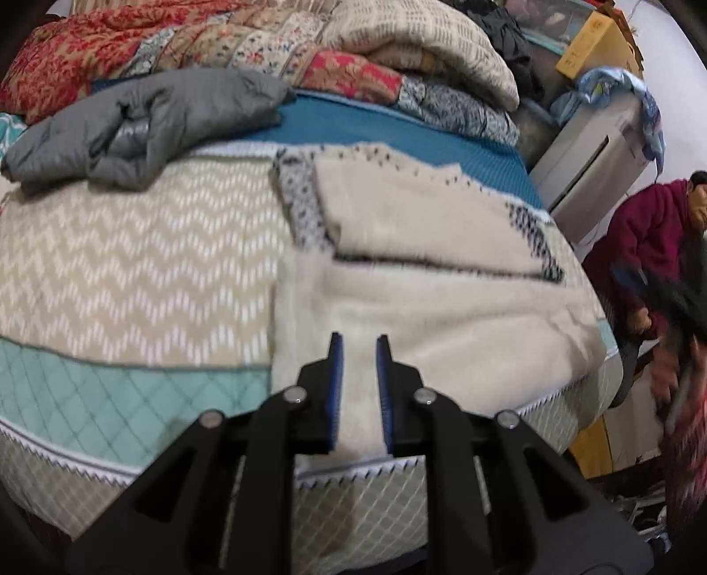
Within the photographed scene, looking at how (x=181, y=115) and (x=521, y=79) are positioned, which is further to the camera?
(x=521, y=79)

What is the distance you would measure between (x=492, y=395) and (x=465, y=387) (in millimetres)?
32

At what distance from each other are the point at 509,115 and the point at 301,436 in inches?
41.70

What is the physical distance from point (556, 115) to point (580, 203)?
13.57 inches

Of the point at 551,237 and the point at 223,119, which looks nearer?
the point at 223,119

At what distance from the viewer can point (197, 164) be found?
0.956 ft

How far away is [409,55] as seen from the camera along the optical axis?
0.533 meters

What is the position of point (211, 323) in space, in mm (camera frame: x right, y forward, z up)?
(-114, 191, -33)

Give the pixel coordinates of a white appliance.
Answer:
(588, 155)

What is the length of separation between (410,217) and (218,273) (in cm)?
19.6

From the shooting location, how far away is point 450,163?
52.8 cm

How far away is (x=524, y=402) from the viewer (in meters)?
0.222

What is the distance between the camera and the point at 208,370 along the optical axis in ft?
0.554

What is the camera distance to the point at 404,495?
0.506ft

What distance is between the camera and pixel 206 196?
0.875 ft

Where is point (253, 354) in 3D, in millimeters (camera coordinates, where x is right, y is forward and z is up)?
(-77, 188, -54)

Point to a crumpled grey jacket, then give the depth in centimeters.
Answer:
(146, 124), 21.6 centimeters

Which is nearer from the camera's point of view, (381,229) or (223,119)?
(381,229)

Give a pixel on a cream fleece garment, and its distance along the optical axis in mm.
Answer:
(442, 310), 242 mm

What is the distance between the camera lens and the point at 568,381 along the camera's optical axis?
0.254 m

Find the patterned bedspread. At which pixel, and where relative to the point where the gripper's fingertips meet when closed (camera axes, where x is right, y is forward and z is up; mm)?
(133,266), offset (-205, 58, 49)
